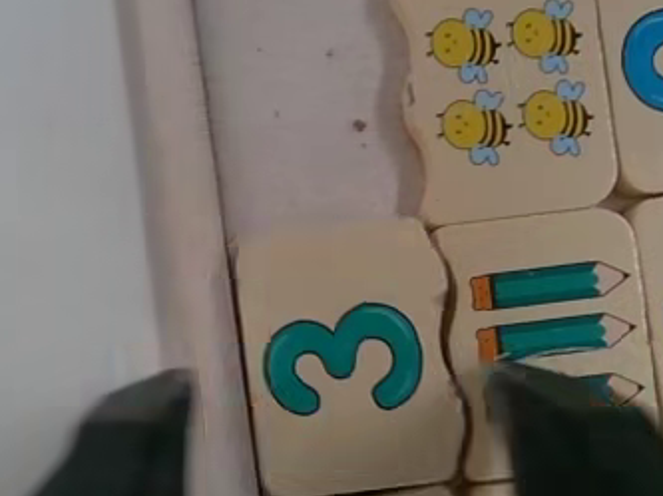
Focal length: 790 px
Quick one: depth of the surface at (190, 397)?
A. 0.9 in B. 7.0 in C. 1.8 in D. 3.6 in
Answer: D
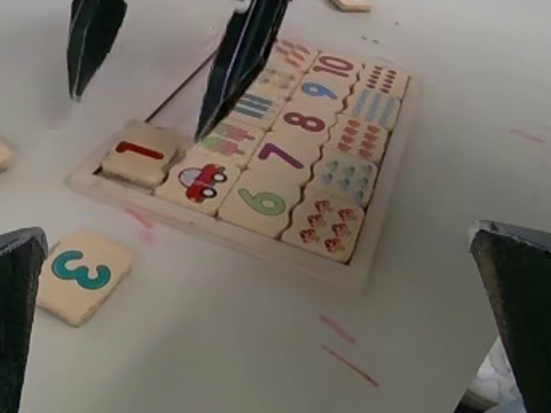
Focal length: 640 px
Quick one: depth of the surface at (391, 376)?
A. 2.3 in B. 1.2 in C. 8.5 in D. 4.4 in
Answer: C
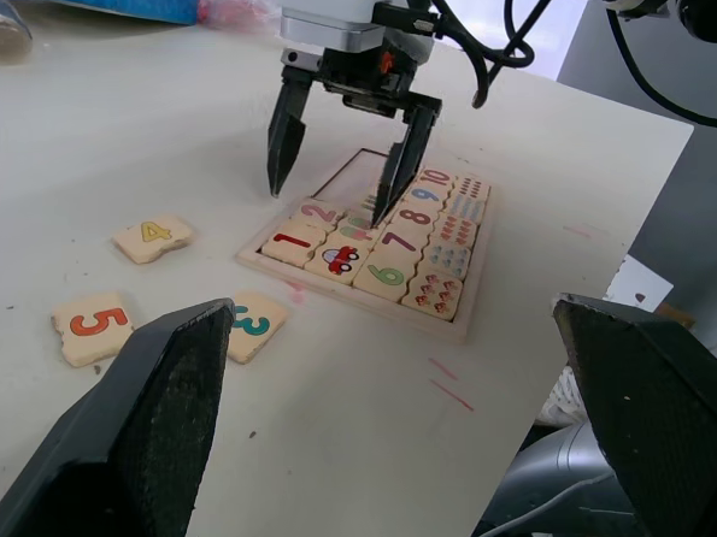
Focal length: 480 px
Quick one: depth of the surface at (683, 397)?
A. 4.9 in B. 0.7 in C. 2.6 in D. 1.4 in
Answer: C
